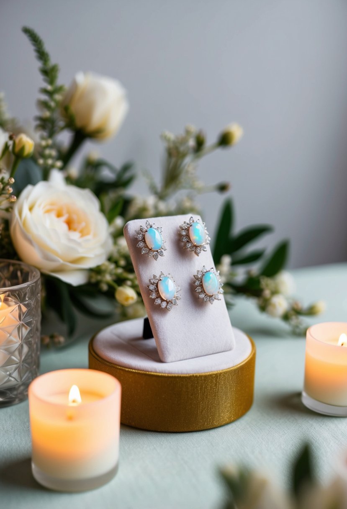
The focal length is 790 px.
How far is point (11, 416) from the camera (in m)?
0.464
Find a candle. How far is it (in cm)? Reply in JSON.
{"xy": [74, 428], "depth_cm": 38.8}
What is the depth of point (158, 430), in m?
0.449
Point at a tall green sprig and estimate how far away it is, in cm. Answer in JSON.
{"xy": [47, 106], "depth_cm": 56.8}
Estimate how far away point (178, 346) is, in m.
0.457
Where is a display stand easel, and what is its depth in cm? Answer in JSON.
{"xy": [176, 350], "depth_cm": 45.5}
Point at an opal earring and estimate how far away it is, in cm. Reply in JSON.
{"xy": [150, 240], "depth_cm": 45.7}
